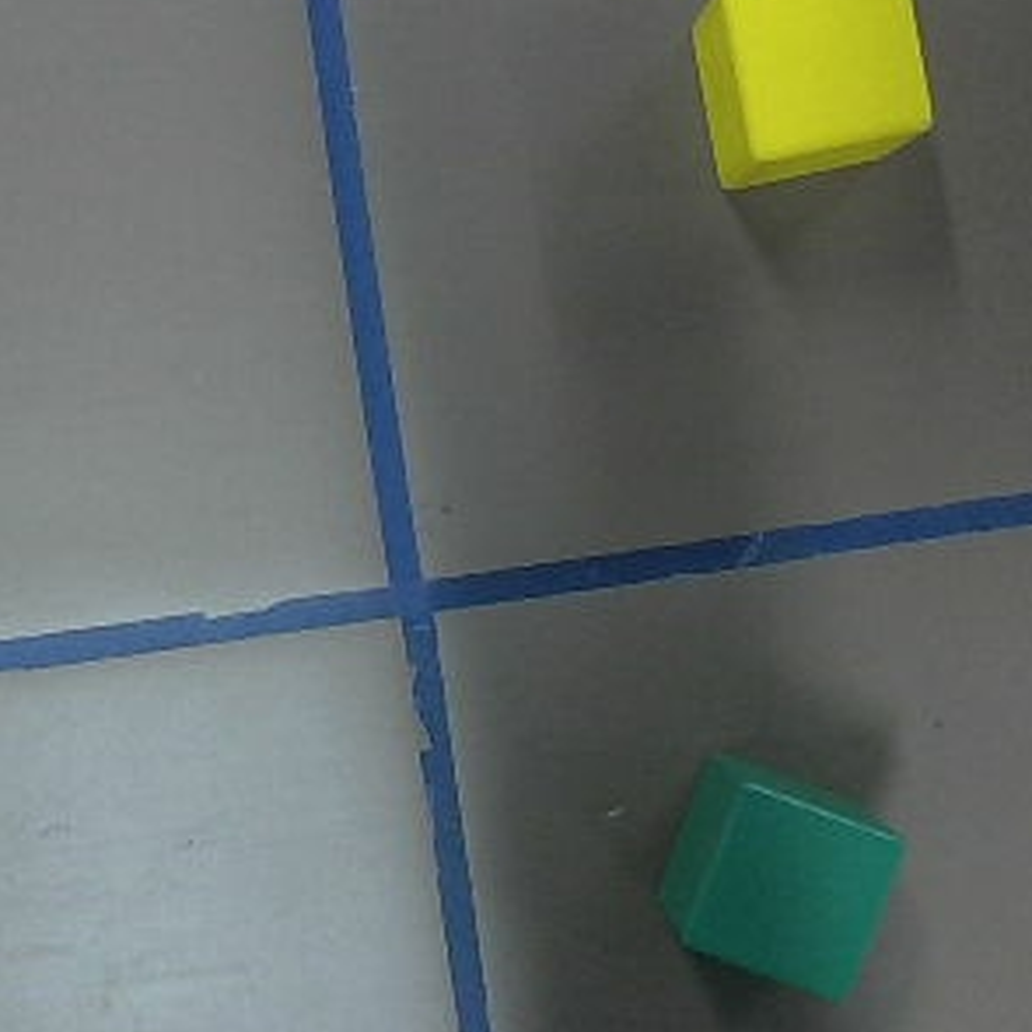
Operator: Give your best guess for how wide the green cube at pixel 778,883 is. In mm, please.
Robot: Close to 60 millimeters.
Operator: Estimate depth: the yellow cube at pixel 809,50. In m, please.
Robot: Estimated at 0.433 meters.
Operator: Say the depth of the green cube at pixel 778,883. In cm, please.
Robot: Roughly 44.6 centimeters from the viewpoint.
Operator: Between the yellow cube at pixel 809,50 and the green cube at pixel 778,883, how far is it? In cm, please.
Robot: The distance is about 22.6 centimeters.
